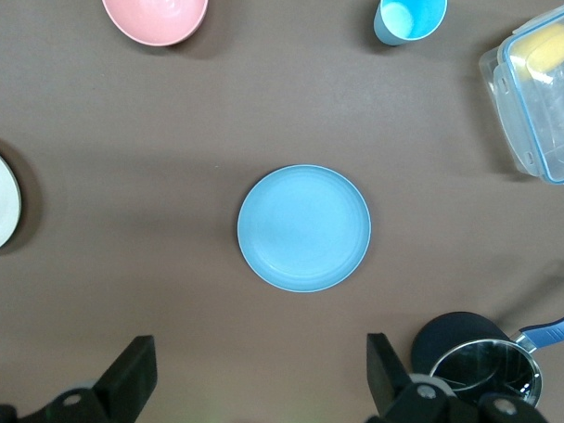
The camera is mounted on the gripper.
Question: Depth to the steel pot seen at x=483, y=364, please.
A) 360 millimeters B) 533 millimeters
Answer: B)

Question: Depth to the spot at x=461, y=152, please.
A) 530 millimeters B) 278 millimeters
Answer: A)

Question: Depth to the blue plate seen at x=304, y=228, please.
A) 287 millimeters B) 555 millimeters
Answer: B)

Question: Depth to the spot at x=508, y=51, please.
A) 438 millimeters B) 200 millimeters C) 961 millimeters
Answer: A)

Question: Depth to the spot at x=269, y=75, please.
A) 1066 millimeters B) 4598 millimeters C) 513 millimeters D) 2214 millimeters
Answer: C)

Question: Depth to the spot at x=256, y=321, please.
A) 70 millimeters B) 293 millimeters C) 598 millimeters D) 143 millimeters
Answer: C)

